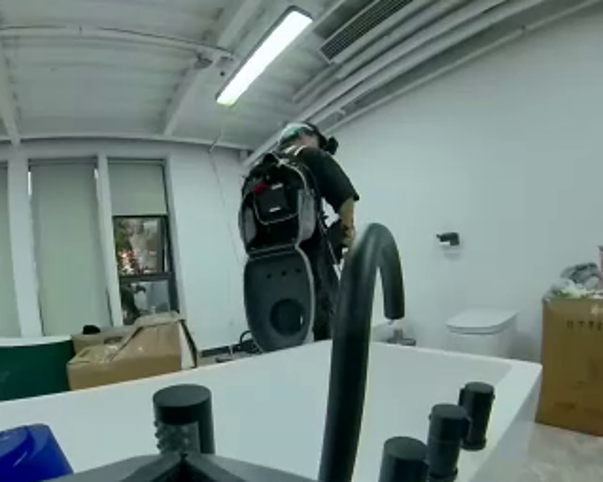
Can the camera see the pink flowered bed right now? No
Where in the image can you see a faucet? [358, 335]
